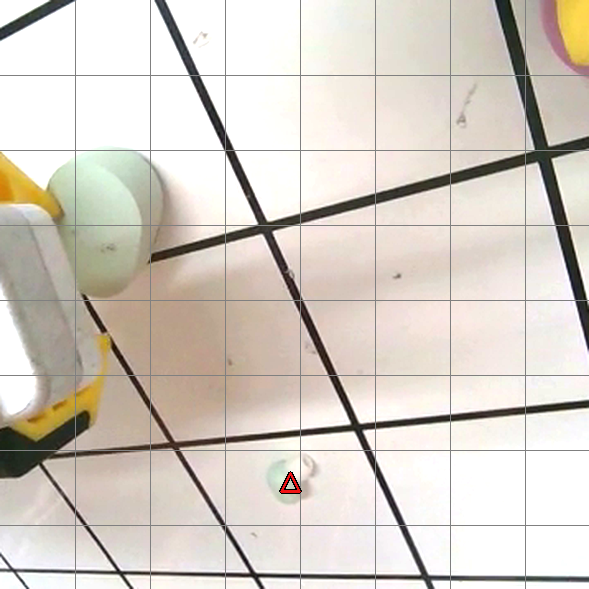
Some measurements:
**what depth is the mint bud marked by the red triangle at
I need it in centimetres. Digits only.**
30

